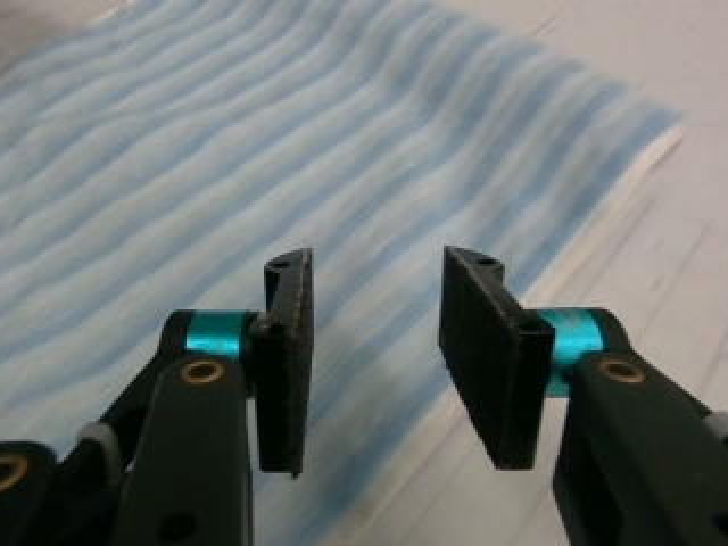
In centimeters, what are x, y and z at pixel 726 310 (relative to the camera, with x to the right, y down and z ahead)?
(11.4, 1.2, 16.4)

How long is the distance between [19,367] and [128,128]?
0.113m

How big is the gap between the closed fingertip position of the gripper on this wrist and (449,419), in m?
0.048

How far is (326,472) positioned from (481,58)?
20.7 cm

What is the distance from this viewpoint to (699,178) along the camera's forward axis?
20.0 cm

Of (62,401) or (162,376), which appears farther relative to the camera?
(62,401)

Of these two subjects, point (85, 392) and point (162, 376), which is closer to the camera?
point (162, 376)

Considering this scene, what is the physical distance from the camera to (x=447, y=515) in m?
0.124

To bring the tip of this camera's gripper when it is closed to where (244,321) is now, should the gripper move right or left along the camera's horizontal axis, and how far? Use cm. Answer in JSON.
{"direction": "left", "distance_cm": 2.0}

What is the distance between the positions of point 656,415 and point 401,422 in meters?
0.085

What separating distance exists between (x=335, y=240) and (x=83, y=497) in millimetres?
125

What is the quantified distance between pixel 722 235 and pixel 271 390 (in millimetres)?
179

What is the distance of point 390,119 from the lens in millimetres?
216

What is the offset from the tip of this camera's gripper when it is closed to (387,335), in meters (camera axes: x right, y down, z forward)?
(0.007, 0.013, 0.040)

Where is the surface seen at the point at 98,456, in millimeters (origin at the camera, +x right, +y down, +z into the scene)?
(-35, 24, 62)

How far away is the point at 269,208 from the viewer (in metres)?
0.182

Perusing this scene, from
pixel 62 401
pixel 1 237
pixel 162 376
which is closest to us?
pixel 162 376

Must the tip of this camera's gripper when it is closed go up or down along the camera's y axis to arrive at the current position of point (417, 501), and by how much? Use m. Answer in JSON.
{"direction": "down", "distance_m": 0.051}

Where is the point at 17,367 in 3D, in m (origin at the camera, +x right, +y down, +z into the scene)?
(-0.105, 0.028, 0.141)

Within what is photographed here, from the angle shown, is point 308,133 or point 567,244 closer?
point 567,244

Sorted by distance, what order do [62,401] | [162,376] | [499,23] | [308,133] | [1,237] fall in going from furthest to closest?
[499,23], [308,133], [1,237], [62,401], [162,376]

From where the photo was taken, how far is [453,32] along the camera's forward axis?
25.2 centimetres

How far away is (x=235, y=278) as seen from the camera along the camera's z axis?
163 millimetres

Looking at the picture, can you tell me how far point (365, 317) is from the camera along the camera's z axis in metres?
0.157

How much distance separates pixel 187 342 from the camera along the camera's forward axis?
7.9 cm

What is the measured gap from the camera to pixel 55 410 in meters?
0.134

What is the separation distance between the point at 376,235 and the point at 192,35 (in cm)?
16.7
